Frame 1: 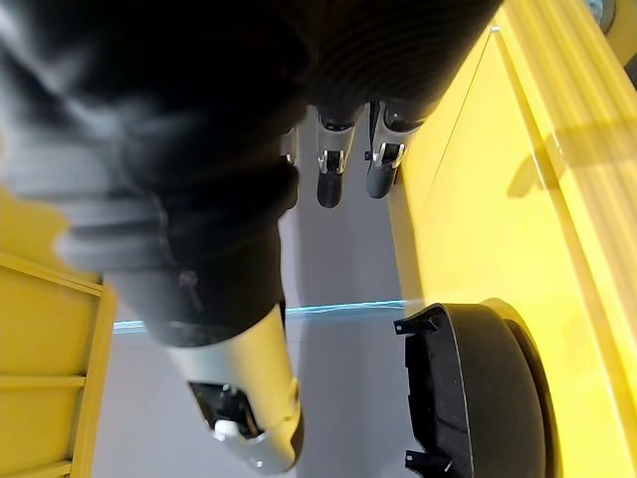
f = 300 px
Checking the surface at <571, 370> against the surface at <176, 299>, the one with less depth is the surface at <176, 299>.
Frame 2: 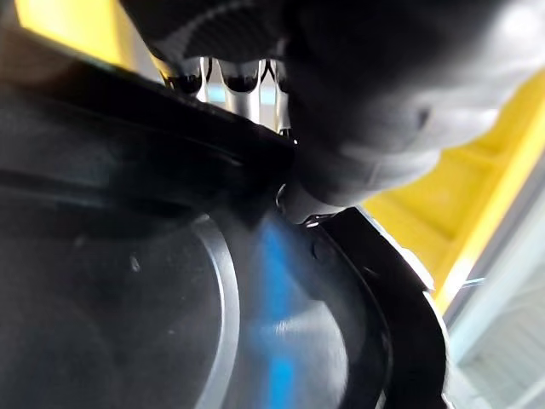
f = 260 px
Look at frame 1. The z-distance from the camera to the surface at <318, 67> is 0.070 m.
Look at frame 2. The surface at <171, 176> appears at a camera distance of 0.140 m.
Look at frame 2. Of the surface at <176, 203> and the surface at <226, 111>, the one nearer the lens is the surface at <226, 111>.
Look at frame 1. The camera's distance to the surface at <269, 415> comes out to 0.096 m.
